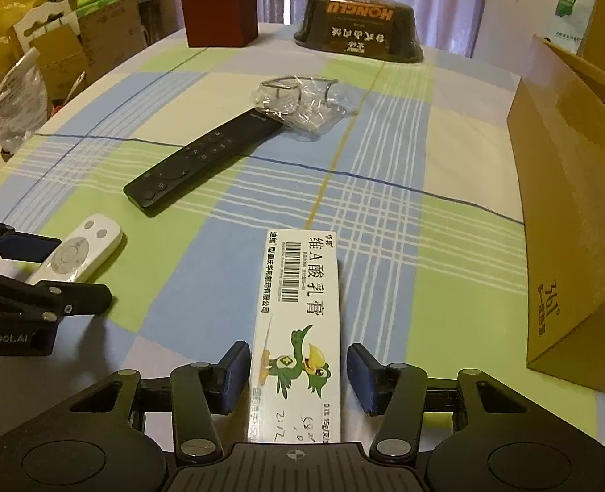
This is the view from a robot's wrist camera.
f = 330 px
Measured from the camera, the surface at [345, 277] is 20 centimetres away.
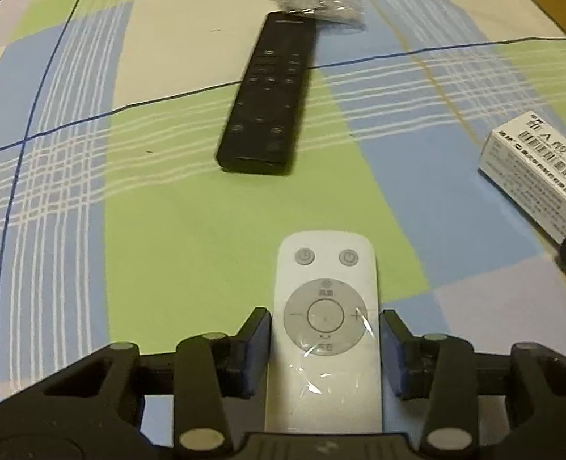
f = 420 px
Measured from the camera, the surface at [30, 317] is 19 centimetres away.
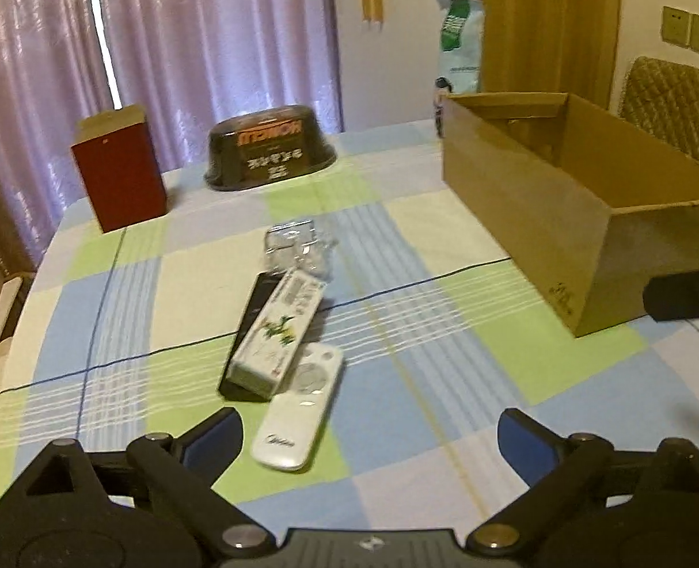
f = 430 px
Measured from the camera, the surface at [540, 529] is 6 centimetres away.
